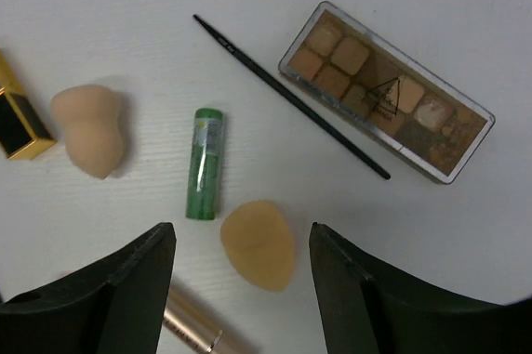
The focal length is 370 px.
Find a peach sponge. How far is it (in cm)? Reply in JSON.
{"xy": [258, 243], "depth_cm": 20.3}
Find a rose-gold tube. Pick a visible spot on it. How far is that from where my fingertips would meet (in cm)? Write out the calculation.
Where the fingertips would meet: at (240, 231), depth ≈ 14.9 cm
Rose-gold tube: at (208, 334), depth ≈ 22.3 cm
Forward = object depth − fingertip depth = 22.3 − 14.9 = 7.4 cm
Right of the fingertips ≈ -1.9 cm
Down from the fingertips ≈ 7.4 cm
Straight-line distance = √(forward² + right² + down²) = √(7.4² + (-1.9)² + 7.4²) = 10.6 cm
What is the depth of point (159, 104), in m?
0.234
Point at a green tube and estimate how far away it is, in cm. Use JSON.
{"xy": [205, 163], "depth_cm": 21.8}
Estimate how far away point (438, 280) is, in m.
0.233
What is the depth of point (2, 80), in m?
0.219
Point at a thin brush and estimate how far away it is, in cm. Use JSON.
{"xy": [290, 98], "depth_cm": 22.9}
